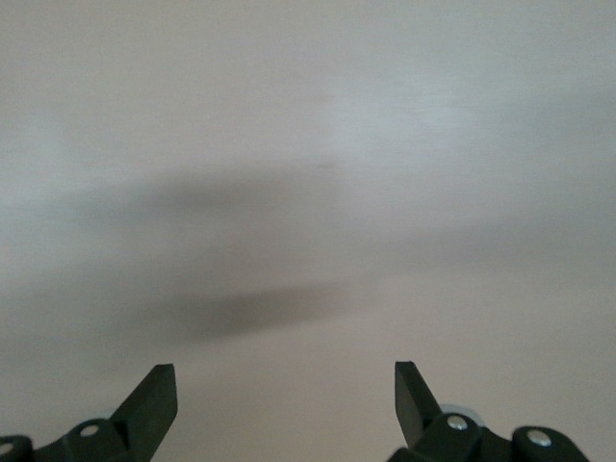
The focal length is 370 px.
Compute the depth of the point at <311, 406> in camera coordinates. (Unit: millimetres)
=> 318 millimetres
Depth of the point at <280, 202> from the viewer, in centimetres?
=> 28.3 centimetres
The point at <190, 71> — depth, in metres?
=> 0.263 metres
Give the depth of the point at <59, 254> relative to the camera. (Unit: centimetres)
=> 28.6 centimetres
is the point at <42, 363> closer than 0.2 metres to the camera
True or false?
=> false
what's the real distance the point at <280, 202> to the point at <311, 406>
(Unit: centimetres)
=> 17.7 centimetres
